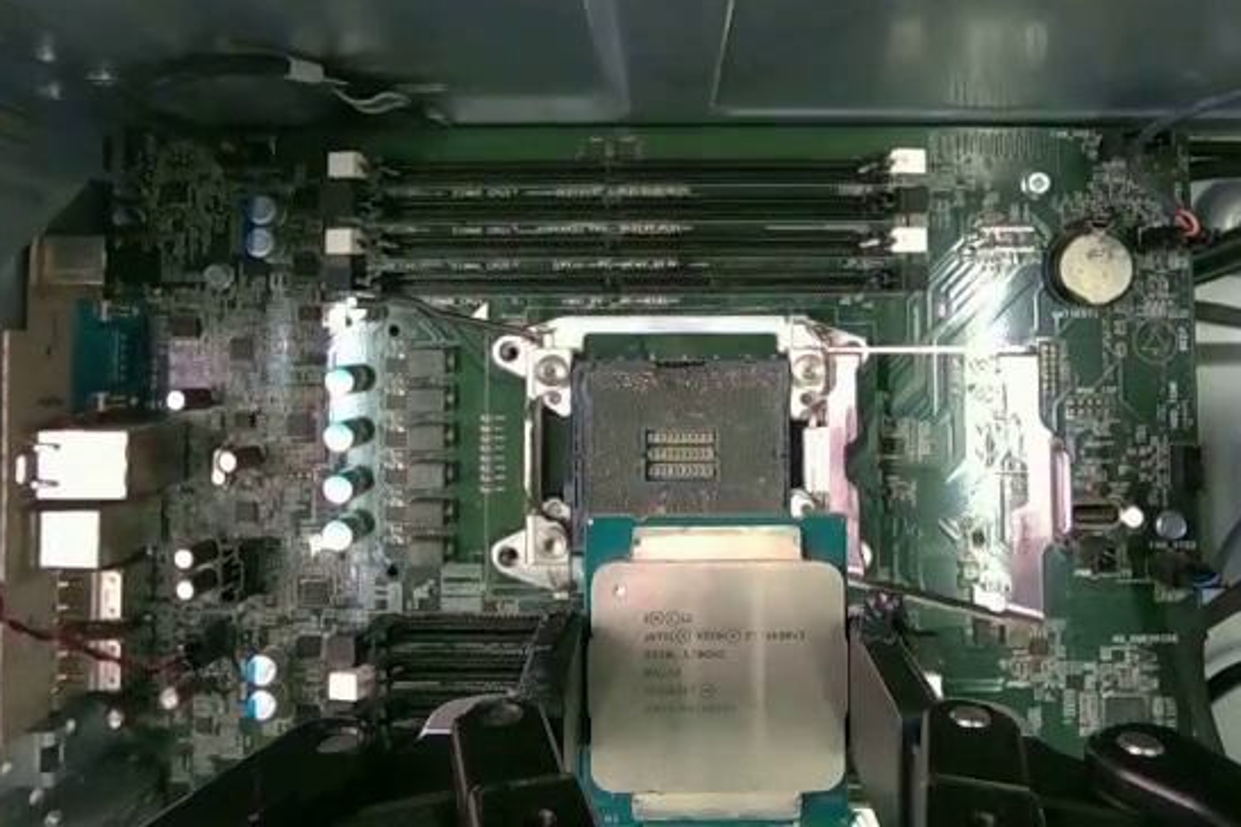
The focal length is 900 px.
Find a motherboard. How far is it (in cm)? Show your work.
Position in the image: (435, 348)
Edges: (185, 460), (1193, 412)
Size in pixels = sqrt((1193 - 185)**2 + (460 - 412)**2) = 1009 px
Physical size ~ 28.3 cm
Distance = focal length * physical size / size in pixels = 900 * 28.3 / 1009 = 25.2 cm
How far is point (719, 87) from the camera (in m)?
0.223
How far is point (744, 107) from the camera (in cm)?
24.5
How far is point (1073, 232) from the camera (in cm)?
24.8
